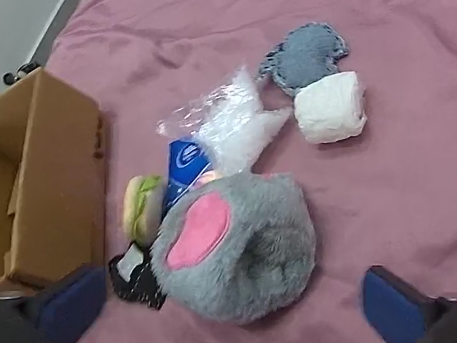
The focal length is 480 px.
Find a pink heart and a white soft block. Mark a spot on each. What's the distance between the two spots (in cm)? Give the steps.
Pink heart: pixel (199, 232), depth: about 25.9 cm
White soft block: pixel (331, 115), depth: about 29.2 cm
Gap across the image: about 10.4 cm
Depth gap = 29.2 - 25.9 = 3.3 cm
Straight-line distance = sqrt(gap across the image^2 + depth gap^2) = sqrt(10.4^2 + 3.3^2) = 10.9 cm
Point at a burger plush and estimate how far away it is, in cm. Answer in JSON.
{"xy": [143, 208], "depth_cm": 33.0}
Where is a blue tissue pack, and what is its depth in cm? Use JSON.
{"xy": [185, 163], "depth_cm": 35.4}
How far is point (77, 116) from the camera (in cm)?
41.7
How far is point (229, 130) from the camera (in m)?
0.330
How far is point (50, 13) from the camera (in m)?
1.554
